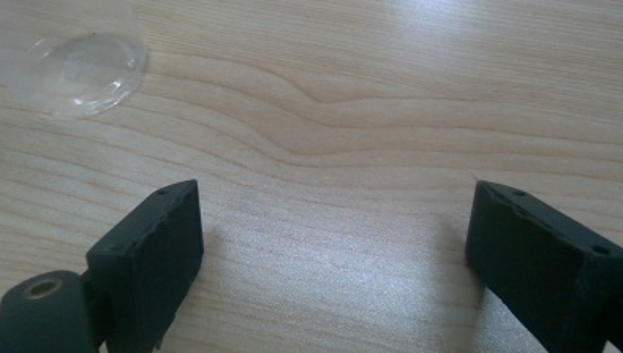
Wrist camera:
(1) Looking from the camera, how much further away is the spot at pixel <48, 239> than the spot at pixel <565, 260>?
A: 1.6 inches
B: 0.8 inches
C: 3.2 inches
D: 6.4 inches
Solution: A
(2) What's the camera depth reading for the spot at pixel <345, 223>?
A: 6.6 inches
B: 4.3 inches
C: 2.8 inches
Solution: B
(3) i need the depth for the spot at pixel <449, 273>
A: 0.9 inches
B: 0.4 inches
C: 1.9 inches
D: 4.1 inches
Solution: D
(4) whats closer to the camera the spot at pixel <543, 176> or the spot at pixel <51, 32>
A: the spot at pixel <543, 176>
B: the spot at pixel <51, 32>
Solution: A
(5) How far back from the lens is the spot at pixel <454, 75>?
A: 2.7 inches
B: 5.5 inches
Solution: B
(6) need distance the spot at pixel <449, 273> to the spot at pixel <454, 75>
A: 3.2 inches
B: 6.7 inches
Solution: A
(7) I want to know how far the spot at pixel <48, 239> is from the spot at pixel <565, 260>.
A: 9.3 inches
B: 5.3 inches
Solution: B
